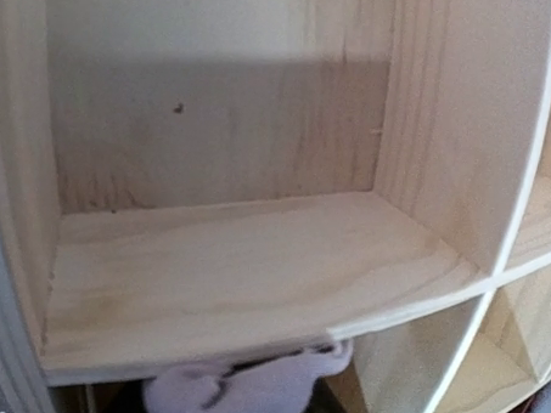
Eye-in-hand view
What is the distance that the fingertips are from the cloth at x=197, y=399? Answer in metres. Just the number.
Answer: 0.046
